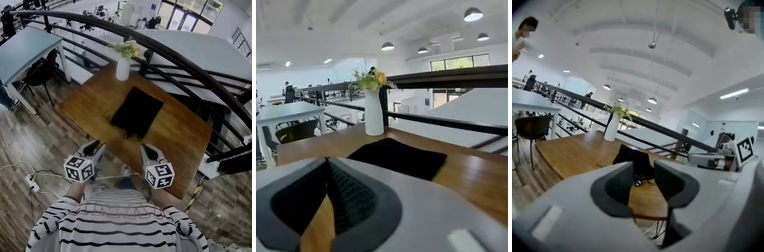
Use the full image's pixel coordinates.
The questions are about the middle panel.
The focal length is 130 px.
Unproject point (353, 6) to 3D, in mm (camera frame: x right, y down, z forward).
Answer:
(-585, -3921, 3108)

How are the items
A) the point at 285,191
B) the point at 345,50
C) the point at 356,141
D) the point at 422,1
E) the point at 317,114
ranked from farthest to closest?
the point at 345,50, the point at 422,1, the point at 317,114, the point at 356,141, the point at 285,191

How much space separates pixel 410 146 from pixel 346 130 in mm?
414

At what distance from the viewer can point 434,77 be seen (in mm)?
649

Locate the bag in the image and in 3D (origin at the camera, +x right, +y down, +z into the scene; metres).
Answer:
[398, 158], at (0.067, 0.128, 0.545)

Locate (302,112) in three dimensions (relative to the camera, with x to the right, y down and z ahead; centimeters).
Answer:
(-93.6, -12.9, 134.7)

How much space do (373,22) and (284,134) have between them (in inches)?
204.24

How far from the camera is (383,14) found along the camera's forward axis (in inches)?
150.70

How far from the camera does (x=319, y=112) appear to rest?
1.479 meters

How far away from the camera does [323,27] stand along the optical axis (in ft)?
12.001

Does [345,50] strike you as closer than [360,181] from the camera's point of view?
No

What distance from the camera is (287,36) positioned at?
296.0cm

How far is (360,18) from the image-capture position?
3.980 metres

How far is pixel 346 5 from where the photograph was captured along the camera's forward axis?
2.973 m

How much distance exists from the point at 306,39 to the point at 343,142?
4906 millimetres

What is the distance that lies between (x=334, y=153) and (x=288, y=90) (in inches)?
144.00

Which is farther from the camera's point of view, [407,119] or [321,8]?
[321,8]

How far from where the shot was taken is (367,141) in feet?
2.251
